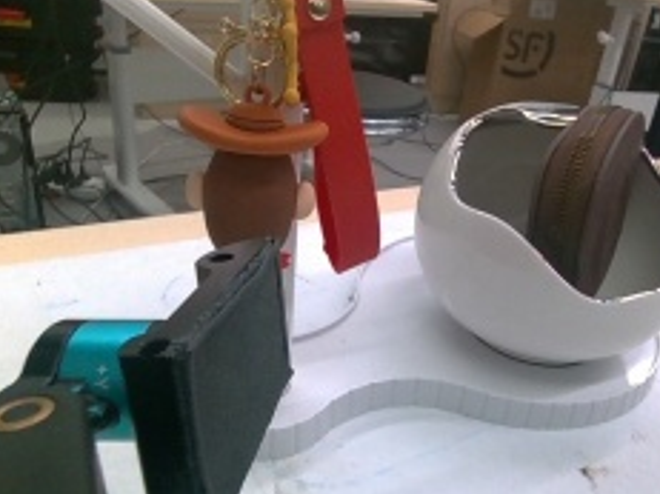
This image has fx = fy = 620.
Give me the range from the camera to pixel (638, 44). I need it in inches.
around 83.9 inches

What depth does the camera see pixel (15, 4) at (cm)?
around 230.2 centimeters

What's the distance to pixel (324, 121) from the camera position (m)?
around 0.193 meters

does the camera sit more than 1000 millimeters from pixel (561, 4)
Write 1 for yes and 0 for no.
1

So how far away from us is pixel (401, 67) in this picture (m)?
around 2.806 meters

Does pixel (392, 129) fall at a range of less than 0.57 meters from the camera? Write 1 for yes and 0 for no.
0

